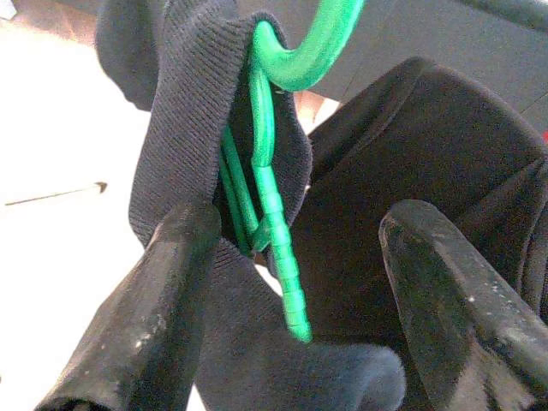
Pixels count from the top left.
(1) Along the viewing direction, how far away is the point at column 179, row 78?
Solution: 10.0 cm.
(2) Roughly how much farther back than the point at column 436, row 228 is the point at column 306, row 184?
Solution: 4.5 cm.
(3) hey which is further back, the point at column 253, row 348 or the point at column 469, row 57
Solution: The point at column 469, row 57.
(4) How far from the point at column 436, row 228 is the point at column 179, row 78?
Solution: 8.1 cm.
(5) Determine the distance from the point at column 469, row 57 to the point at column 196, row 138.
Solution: 73.6 cm.
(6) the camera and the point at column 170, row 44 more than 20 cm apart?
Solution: Nope.
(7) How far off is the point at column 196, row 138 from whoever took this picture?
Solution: 10.6 cm.
